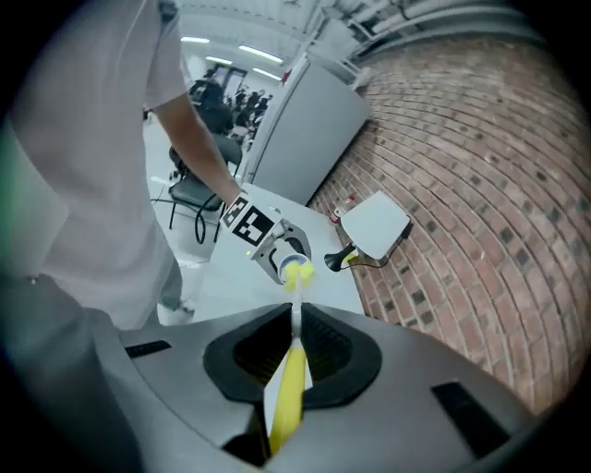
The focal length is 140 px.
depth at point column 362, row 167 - 31in
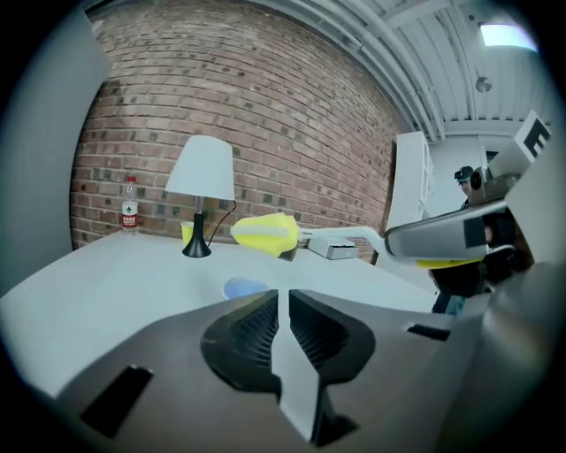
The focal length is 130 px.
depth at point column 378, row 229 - 45in
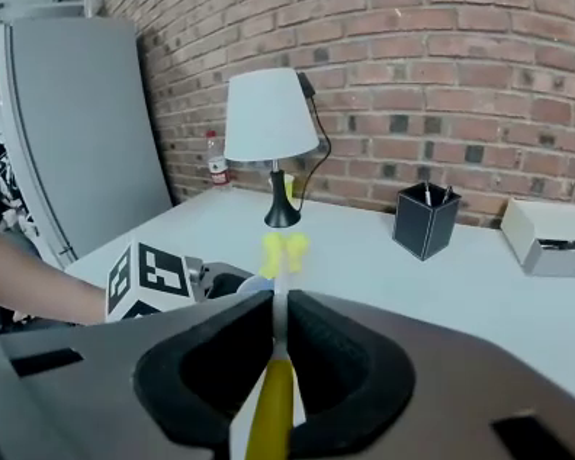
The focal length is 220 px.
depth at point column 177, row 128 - 32in
